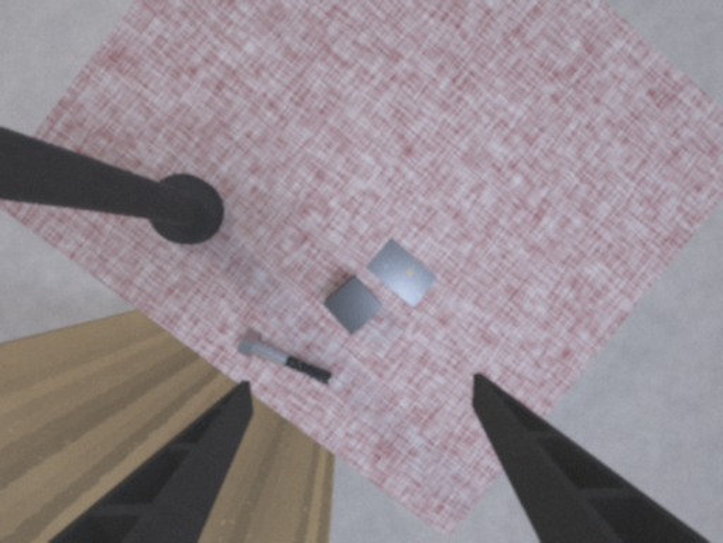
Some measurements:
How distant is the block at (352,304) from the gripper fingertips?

24.8 cm

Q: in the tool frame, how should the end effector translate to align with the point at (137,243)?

29.4 cm left, 1.8 cm up

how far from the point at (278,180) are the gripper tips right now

35.1 cm

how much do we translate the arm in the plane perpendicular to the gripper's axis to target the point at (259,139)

13.2 cm left, 15.3 cm up

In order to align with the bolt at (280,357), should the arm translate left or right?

left

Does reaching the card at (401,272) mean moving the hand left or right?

right

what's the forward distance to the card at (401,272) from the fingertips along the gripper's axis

30.1 cm

